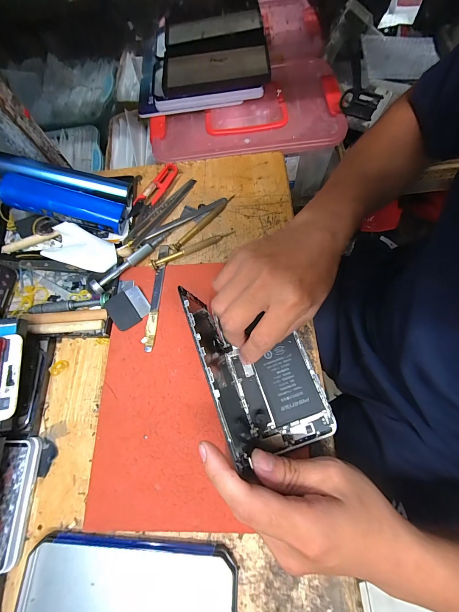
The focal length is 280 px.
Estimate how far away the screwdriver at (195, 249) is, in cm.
33.9
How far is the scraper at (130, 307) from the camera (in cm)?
31.2
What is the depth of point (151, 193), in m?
0.367
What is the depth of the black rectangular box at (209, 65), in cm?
46.6
